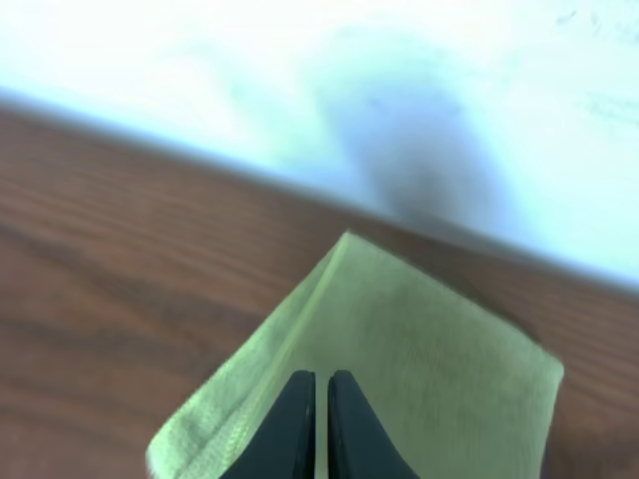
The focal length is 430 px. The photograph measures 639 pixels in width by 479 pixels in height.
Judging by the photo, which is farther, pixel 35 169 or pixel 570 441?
pixel 35 169

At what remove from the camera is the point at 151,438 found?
203 millimetres

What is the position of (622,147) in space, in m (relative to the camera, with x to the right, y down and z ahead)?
(0.144, -0.044, 0.204)

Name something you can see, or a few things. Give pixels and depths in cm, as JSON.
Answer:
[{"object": "green cloth", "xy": [424, 359], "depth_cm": 20.3}]

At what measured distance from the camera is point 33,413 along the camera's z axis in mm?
205

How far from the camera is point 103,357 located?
220 millimetres

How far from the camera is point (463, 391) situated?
198mm

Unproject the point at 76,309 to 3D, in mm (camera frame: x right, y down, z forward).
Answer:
(-131, 38, 231)

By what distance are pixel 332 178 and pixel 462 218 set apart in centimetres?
8.7

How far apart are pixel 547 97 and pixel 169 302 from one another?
0.216 meters

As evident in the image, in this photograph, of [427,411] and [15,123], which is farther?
[15,123]

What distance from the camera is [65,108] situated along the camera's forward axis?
0.987 feet

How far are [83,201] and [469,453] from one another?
0.252 meters

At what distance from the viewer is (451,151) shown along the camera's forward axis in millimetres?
238

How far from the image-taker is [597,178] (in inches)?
8.72

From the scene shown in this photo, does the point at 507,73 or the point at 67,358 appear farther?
the point at 67,358

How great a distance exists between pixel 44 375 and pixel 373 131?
0.700ft

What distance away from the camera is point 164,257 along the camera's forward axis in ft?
0.817
